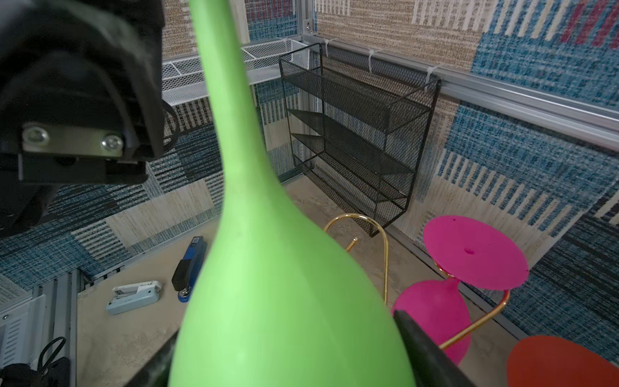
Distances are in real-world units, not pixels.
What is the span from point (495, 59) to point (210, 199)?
727 millimetres

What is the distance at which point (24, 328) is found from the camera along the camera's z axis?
0.499m

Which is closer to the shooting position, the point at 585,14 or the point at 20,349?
the point at 585,14

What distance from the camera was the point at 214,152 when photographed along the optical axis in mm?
680

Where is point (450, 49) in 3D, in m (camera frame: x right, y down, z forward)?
(0.233, -0.224, 0.408)

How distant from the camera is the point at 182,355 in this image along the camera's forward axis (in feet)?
0.193

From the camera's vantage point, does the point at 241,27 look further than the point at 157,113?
Yes

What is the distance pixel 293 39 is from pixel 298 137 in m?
0.267

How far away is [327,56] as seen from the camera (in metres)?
0.591

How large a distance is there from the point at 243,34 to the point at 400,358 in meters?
0.673

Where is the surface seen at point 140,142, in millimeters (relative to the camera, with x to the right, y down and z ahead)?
(-73, -21, 101)

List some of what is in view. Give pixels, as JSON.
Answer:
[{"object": "pink glass", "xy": [440, 313]}, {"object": "green wine glass", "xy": [276, 276]}]

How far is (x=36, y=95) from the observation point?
80mm

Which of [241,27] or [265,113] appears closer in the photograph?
[241,27]

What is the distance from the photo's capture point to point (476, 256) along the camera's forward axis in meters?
0.208

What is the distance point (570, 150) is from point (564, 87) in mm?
83

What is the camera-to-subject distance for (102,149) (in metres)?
0.096

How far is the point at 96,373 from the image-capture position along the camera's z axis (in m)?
0.443
